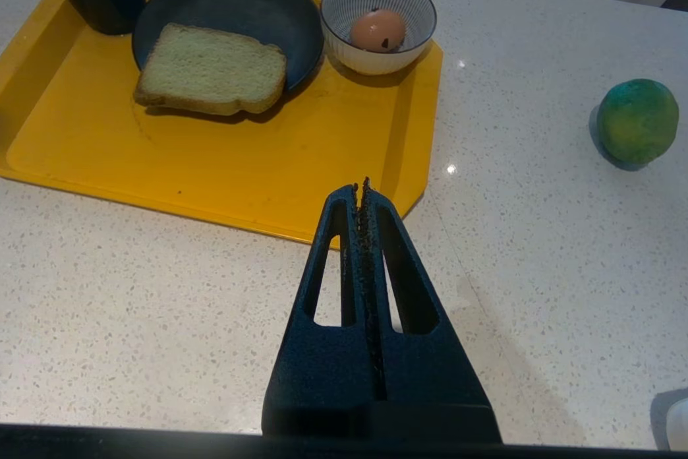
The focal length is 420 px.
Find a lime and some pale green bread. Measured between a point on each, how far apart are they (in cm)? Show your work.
Lime: pixel (638, 110), depth ≈ 37.8 cm
Pale green bread: pixel (213, 74), depth ≈ 40.6 cm
Gap in the image plane ≈ 39.5 cm
Depth gap = 40.6 − 37.8 = 2.8 cm
Distance = √(gap in the image plane² + depth gap²) = √(39.5² + 2.8²) = 39.6 cm
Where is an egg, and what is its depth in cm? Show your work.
Position in the image: (377, 34)
Edges: (352, 26), (404, 34)
Span in the image = √((404 − 352)² + (34 − 26)²) = 53 px
Actual span ≈ 5.4 cm
Depth = focal length × actual span / span in the image = 420 × 5.4 / 53 = 42.8 cm
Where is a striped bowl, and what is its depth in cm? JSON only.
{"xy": [368, 62], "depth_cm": 40.1}
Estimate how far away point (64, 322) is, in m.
0.339
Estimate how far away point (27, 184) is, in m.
0.387
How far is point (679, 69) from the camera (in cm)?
47.6
